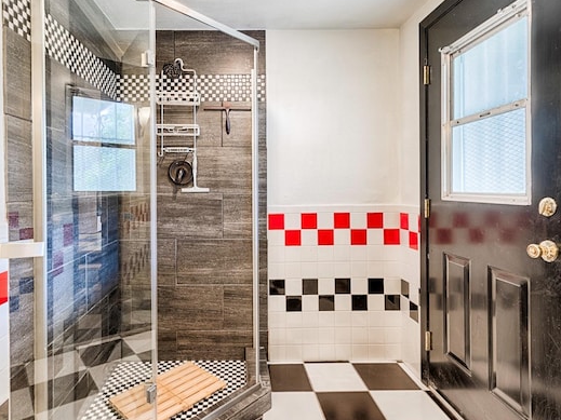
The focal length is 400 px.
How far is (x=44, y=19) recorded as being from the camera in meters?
1.36

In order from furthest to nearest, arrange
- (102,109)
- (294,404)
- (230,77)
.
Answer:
(230,77) → (294,404) → (102,109)

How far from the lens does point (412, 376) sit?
2.34 m

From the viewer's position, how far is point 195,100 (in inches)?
93.9

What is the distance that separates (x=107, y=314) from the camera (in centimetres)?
170

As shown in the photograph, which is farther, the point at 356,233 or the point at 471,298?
the point at 356,233

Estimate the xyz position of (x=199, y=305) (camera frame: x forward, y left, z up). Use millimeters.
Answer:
(2481, 514, -601)

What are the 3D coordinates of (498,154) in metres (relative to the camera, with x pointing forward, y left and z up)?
(1.65, -0.89, 0.23)

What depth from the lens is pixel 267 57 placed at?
2503 millimetres

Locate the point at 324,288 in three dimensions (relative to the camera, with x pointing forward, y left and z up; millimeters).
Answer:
(2547, -282, -506)

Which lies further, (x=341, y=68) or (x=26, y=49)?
(x=341, y=68)

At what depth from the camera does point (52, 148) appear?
1377mm

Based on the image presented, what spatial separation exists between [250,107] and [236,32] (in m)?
0.44

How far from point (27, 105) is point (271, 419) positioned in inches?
65.8

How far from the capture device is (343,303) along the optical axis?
256 cm

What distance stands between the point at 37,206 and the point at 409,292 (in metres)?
2.01

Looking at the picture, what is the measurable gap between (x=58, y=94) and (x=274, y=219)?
56.6 inches

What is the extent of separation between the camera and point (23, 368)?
4.12 ft

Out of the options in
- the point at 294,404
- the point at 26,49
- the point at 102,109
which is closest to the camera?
the point at 26,49

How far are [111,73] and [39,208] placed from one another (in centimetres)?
73

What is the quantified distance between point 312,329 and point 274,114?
1399 mm

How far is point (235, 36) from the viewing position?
2.10 meters
